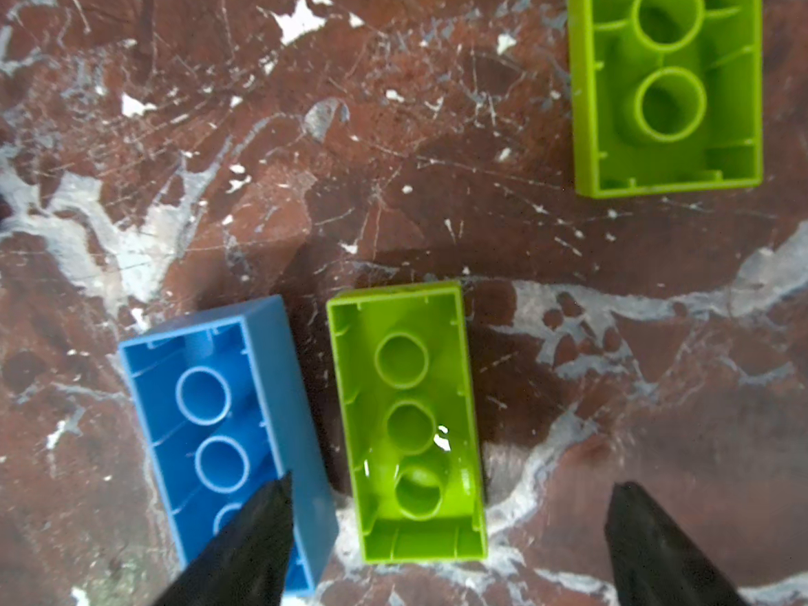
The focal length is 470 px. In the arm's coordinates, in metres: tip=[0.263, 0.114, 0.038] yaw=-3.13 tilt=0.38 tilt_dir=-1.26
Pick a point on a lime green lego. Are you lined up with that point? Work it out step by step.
Lime green lego: at (399, 329)
Spot straight below the gripper: (449, 440)
Error right in the picture: about -0.012 m
Error up in the picture: about 0.027 m
Picture right, in the arm's axes = (cos(yaw), sin(yaw)) = (cos(-3.13), sin(-3.13)) = (-1.000, -0.012)
Picture up, in the arm's axes = (-sin(yaw), cos(yaw)) = (0.012, -1.000)
Move = error right * picture right + error up * picture up = -0.012 * (-1.000, -0.012) + 0.027 * (0.012, -1.000) = (0.012, -0.027) m
New position = tip + move = (0.263, 0.114) + (0.012, -0.027) = (0.275, 0.087) m
Distance to move = sqrt(0.012^2 + (-0.027)^2) = 0.030 m
Lined up (within 0.02 m)? 0.030 >= 0.02, so no
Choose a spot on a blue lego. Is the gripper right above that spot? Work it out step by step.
Blue lego: at (215, 372)
Spot straight below the gripper: (449, 440)
Error right in the picture: about -0.052 m
Error up in the picture: about 0.021 m
Picture right, in the arm's axes = (cos(yaw), sin(yaw)) = (cos(-3.13), sin(-3.13)) = (-1.000, -0.012)
Picture up, in the arm's axes = (-sin(yaw), cos(yaw)) = (0.012, -1.000)
Move = error right * picture right + error up * picture up = -0.052 * (-1.000, -0.012) + 0.021 * (0.012, -1.000) = (0.052, -0.020) m
New position = tip + move = (0.263, 0.114) + (0.052, -0.020) = (0.315, 0.094) m
Distance to move = sqrt(0.052^2 + (-0.020)^2) = 0.056 m
Lined up (within 0.02 m)? 0.056 >= 0.02, so no
